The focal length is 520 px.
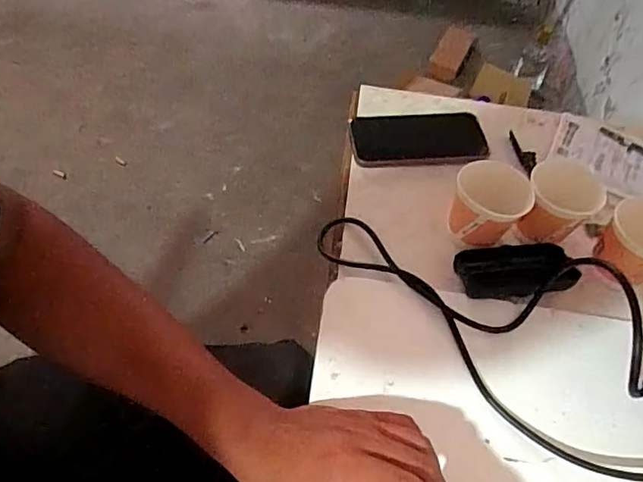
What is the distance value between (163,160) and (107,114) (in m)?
0.237

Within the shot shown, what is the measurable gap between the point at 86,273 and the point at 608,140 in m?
0.598

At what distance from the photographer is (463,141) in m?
0.647

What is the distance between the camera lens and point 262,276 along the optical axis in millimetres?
1332

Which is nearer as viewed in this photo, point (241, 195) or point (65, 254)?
point (65, 254)

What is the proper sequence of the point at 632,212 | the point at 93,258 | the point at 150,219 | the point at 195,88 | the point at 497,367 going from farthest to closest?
1. the point at 195,88
2. the point at 150,219
3. the point at 632,212
4. the point at 497,367
5. the point at 93,258

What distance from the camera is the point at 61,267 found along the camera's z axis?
384 mm

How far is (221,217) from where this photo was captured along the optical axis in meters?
1.370

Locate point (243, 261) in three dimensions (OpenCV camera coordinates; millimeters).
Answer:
(-202, 52, 1335)

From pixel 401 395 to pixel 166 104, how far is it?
4.515 ft

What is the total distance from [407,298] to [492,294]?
84 mm

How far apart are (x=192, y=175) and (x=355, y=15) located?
91.0 cm

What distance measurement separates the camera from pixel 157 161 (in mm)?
1478

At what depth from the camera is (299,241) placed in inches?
51.87

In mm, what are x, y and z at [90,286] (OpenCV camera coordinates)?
(-176, 35, 391)

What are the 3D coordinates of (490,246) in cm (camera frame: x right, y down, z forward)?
(16.7, 0.6, 52.6)

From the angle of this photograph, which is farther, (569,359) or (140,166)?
(140,166)

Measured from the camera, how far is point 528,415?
0.439 meters

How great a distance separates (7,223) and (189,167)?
113.9 cm

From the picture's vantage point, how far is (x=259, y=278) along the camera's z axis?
4.375 ft

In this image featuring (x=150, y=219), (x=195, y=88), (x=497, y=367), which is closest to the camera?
(x=497, y=367)

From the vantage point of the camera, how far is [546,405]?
1.460 feet

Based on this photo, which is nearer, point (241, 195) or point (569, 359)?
point (569, 359)
